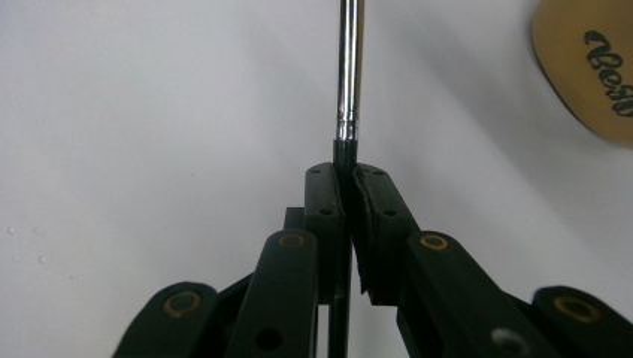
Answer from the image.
> Which is more close to camera, the spot at pixel [588, 67] or pixel [96, 279]?
spot at pixel [588, 67]
> Give me the range from the camera to the silver shaft at pixel [348, 67]. (Unit: millimetres)
79
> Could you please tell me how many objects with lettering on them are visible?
There is one object with lettering visible.
> Check whether the distance from the camera to pixel [397, 297] is below 40 mm.
no
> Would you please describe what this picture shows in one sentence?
The picture shows a black gripper holding a thin item with a shiny silver shaft above a plain whitish surface, with part of a tan object bearing dark lettering at the upper right.
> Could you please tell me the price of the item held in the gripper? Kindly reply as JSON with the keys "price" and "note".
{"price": null, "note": "I'm sorry, but the price can't be told from this photo."}
